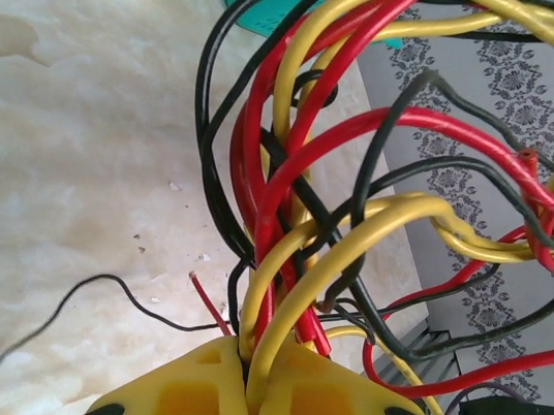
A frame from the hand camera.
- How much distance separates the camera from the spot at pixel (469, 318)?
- 694 mm.
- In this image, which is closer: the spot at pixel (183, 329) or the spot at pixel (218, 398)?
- The spot at pixel (218, 398).
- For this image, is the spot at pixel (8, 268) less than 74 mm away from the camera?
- Nope.
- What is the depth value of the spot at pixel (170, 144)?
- 289 mm.
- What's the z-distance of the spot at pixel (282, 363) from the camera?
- 80 mm.
